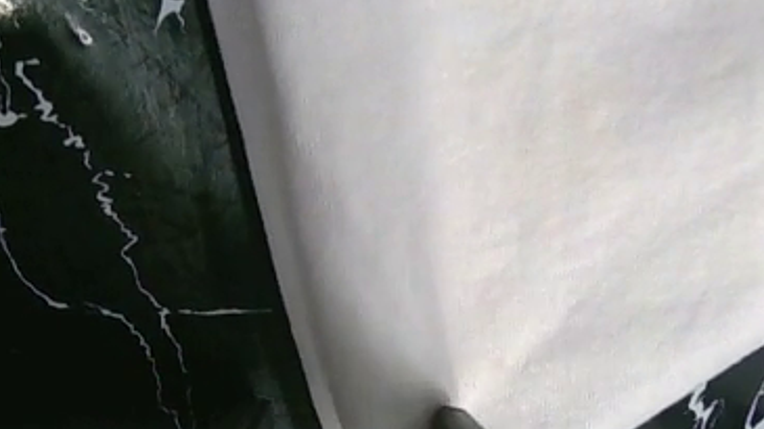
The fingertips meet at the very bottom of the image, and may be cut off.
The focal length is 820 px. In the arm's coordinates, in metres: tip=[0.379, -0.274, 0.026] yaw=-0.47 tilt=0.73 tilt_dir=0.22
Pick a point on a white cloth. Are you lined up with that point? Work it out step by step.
White cloth: at (597, 84)
Where the gripper would land, going straight down: (347, 424)
Gap right in the picture ≈ 0.052 m
Gap up in the picture ≈ 0.058 m
Picture right, in the arm's axes = (cos(yaw), sin(yaw)) = (cos(-0.47), sin(-0.47)) = (0.892, -0.453)
Picture up, in the arm's axes = (-sin(yaw), cos(yaw)) = (0.453, 0.892)
Move = gap right × picture right + gap up × picture up = 0.052 × (0.892, -0.453) + 0.058 × (0.453, 0.892) = (0.073, 0.028) m
Goal = tip + move = (0.379, -0.274) + (0.073, 0.028) = (0.452, -0.246) m
Distance to move = √(0.073² + 0.028²) = 0.078 m
Lined up (within 0.02 m)? 0.078 ≥ 0.02, so no
